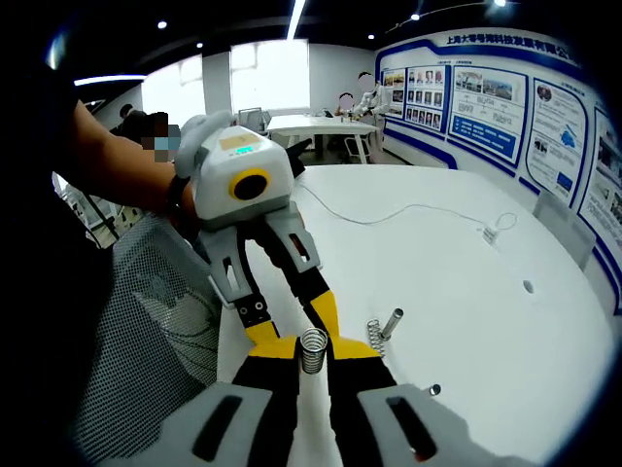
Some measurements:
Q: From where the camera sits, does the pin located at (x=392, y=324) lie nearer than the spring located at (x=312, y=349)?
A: No.
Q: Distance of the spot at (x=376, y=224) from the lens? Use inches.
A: Close to 16.9 in.
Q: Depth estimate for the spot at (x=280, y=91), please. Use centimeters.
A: Estimated at 344.3 cm.
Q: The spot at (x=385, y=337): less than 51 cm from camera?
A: Yes.
